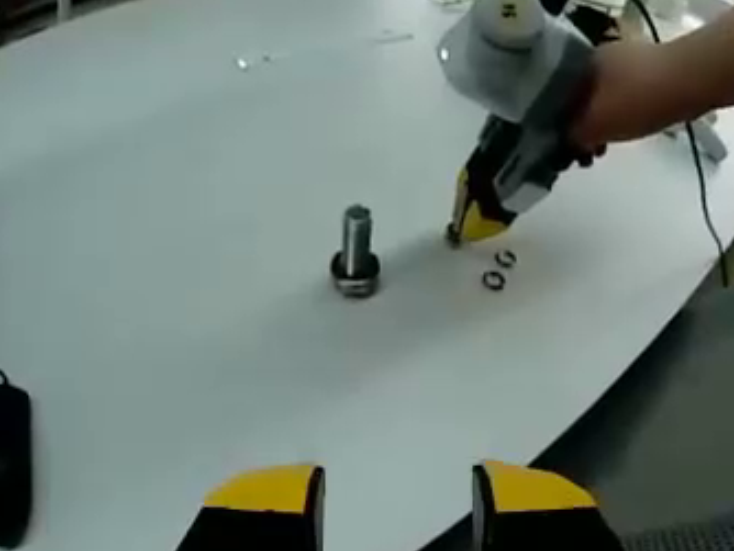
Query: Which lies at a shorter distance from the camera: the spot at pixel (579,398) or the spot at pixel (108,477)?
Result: The spot at pixel (108,477), it seems.
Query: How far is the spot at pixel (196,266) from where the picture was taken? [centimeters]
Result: About 34.6 centimetres.
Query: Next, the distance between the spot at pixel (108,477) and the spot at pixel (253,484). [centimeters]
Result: Roughly 20.8 centimetres.
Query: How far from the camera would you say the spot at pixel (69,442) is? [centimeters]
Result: 24.3 centimetres.
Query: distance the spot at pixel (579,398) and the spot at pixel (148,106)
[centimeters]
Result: Best guess: 55.9 centimetres.
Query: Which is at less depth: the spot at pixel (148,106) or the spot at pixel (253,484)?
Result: The spot at pixel (253,484), it seems.
